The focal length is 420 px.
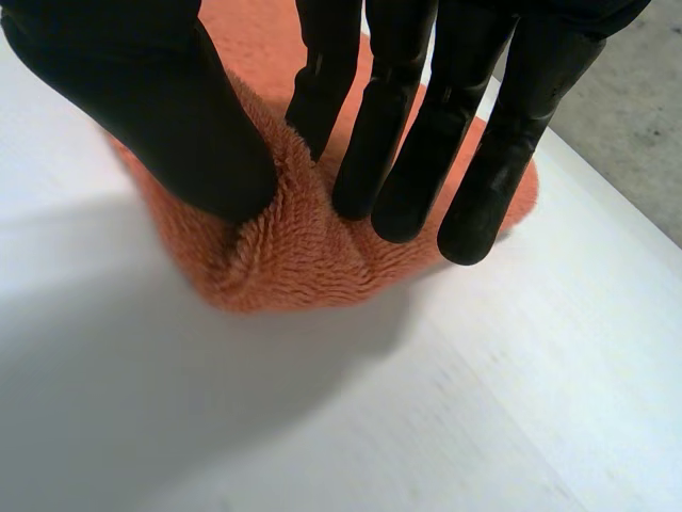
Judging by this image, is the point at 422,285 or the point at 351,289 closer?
the point at 351,289

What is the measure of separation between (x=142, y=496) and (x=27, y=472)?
2.2 cm

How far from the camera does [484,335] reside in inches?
6.91

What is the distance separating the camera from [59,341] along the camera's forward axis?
0.308 feet

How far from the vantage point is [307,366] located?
0.397ft

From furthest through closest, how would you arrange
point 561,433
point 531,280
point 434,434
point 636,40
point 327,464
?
point 636,40 → point 531,280 → point 561,433 → point 434,434 → point 327,464

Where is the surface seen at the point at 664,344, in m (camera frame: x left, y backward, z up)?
(-0.214, -0.272, -0.060)

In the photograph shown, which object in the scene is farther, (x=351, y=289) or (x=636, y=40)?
(x=636, y=40)

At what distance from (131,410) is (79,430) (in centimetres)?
1.0

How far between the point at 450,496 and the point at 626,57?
0.63 meters

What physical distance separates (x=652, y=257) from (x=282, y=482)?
454mm

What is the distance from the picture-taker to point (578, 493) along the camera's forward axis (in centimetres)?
14.3

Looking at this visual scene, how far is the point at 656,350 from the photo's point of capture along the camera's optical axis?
0.26 metres

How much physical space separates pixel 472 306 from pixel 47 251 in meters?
0.16

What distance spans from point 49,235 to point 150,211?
0.03 meters

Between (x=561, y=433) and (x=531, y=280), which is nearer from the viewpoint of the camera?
(x=561, y=433)

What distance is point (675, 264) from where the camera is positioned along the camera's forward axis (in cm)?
44.7

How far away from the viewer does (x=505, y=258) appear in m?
0.23

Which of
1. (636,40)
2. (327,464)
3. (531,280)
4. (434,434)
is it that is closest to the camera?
(327,464)

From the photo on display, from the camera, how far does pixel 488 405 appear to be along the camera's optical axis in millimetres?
149

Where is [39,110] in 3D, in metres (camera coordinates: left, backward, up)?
(0.094, -0.132, 0.045)

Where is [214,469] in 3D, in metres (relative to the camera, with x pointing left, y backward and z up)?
(0.027, -0.092, -0.048)

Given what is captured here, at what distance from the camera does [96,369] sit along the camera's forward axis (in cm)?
9.4
